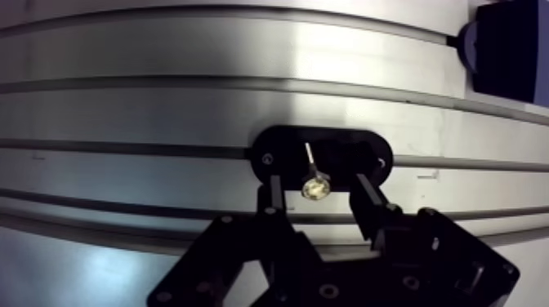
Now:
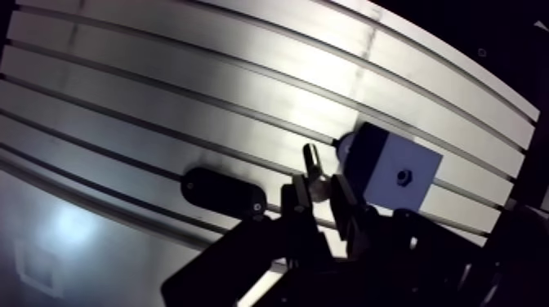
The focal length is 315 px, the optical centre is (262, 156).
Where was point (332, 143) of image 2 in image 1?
[447, 42]
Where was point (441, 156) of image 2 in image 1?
out of view
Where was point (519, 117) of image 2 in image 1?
out of view
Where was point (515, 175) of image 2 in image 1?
out of view
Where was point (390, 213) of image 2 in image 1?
[534, 127]
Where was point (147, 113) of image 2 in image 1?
[165, 63]
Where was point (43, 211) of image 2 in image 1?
[51, 264]
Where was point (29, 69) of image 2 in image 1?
out of view
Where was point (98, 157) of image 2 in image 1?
[104, 159]
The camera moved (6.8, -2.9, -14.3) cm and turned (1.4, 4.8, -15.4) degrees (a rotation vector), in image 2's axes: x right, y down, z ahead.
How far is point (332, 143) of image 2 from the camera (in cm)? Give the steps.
Match in image 1: (447, 42)
Lens distortion: too large to triangulate
Depth by eye ≈ 36.9 cm
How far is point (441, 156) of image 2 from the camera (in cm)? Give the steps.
Match in image 1: out of view, so can't triangulate
Depth by eye ≈ 29.7 cm
